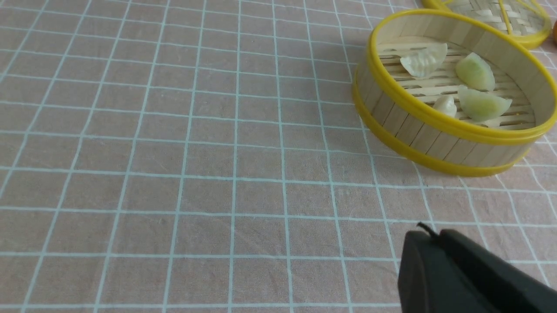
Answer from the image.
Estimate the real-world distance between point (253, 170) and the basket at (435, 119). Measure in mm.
181 millimetres
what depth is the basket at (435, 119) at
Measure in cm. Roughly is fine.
37 centimetres
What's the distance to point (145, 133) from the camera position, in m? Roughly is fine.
0.39 metres
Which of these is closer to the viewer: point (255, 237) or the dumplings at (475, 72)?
point (255, 237)
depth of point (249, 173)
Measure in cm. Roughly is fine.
38 centimetres
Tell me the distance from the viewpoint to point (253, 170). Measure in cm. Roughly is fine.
38 centimetres
